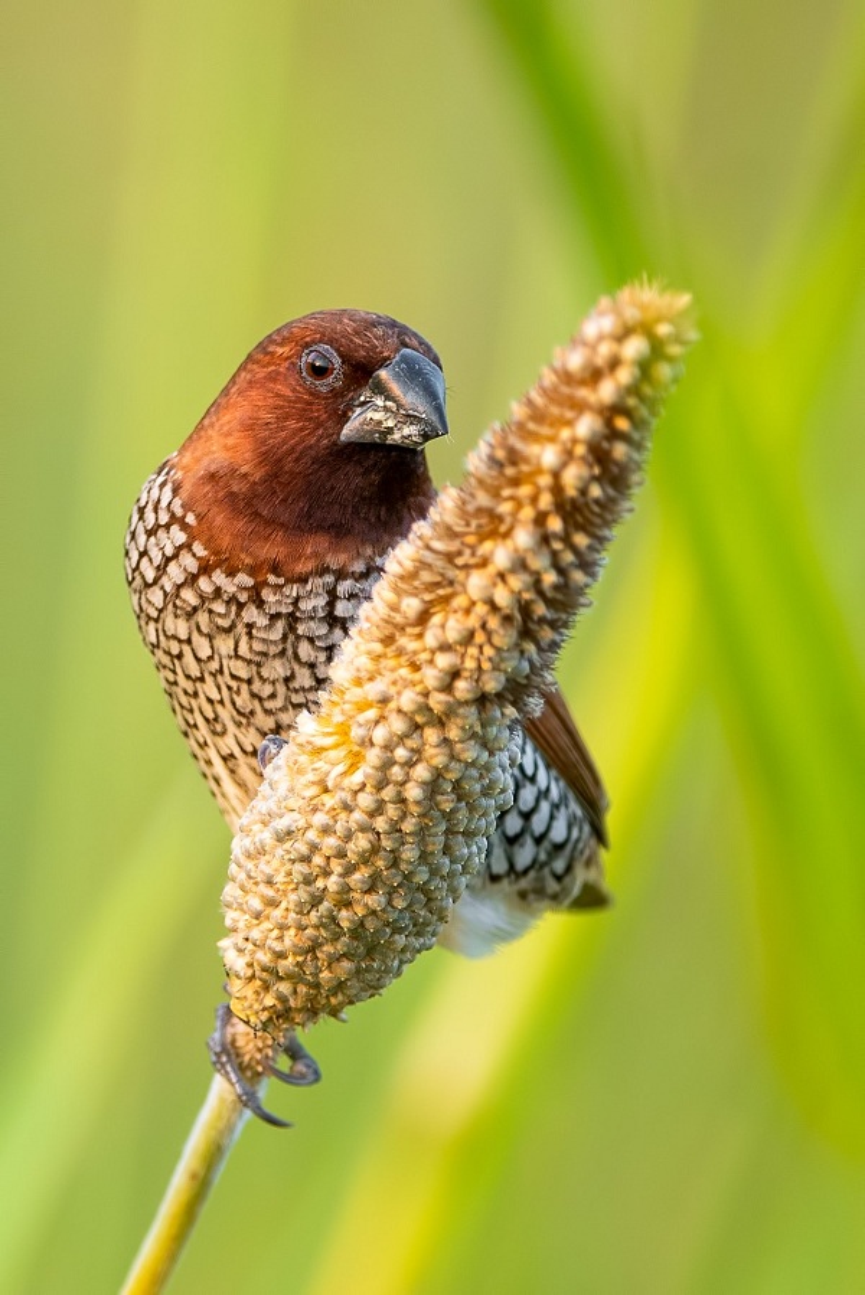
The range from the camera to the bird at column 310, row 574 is 24 cm.
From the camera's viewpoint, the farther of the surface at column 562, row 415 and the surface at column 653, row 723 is the surface at column 653, row 723.
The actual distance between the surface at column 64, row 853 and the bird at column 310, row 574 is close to 5 cm.
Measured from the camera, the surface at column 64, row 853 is 26 cm away.
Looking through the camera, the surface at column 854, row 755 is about 19 cm away.
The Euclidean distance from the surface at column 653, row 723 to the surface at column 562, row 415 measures 8 cm.
